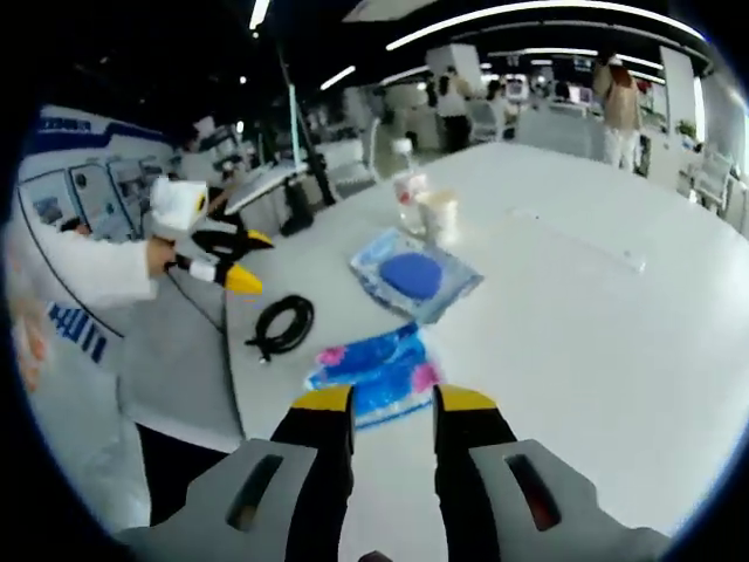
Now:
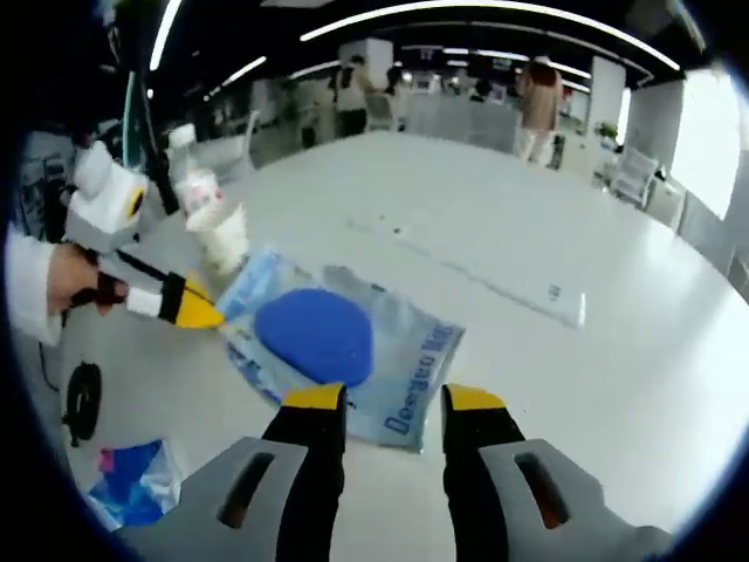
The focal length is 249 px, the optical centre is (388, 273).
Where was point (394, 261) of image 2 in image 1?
[540, 233]
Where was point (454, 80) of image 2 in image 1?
[540, 79]
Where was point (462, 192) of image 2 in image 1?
[571, 194]
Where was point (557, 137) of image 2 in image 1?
[643, 137]
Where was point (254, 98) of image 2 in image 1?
[349, 105]
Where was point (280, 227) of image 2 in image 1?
[459, 212]
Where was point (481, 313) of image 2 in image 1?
[588, 259]
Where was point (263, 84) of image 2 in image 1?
[356, 92]
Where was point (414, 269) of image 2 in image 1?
[552, 237]
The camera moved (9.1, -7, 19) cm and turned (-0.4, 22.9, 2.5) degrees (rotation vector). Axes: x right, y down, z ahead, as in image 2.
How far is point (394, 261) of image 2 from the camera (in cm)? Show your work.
Same point in image 1: (540, 233)
Lens distortion: too large to triangulate
Depth by eye ≈ 26.2 cm
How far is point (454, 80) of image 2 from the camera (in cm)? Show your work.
Same point in image 1: (540, 79)
Lens distortion: too large to triangulate
Depth by eye ≈ 245.7 cm
